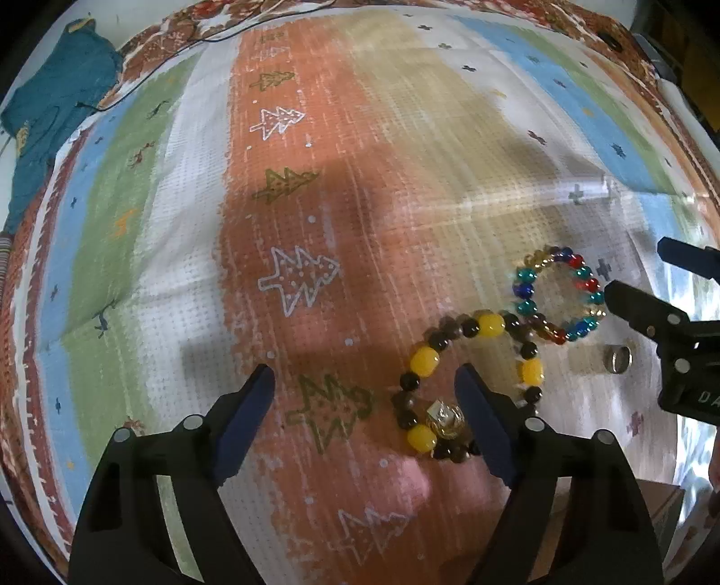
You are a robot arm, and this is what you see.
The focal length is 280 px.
The camera is separated from pixel x=414, y=311 by 13.4 centimeters.
Looking through the camera, pixel x=429, y=258 is about 14.0 centimeters away.
Along the camera's viewing axis, pixel x=596, y=253 is 13.6 centimeters out.
In camera coordinates, pixel x=251, y=310 has a depth of 13.2 centimeters.
The distance from the camera to pixel x=208, y=161 is 16.2 centimeters.
